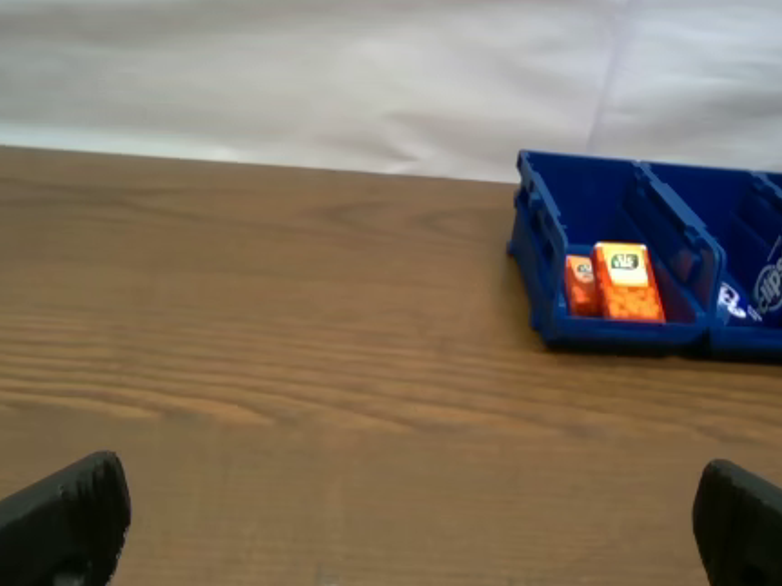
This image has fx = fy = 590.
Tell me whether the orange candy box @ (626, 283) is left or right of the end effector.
right

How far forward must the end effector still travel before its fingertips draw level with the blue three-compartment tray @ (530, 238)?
around 32.8 cm

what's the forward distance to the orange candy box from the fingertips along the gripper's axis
around 28.1 cm

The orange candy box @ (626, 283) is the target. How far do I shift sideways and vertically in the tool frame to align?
right by 13.2 cm, then down by 10.2 cm

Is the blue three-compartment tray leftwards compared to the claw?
nope

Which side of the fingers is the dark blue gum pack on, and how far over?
right by 24.4 cm

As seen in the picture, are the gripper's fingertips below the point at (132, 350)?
yep

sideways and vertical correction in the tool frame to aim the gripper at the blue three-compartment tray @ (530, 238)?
right by 7.4 cm, then down by 9.1 cm

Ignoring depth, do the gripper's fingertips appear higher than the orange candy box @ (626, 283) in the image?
nope

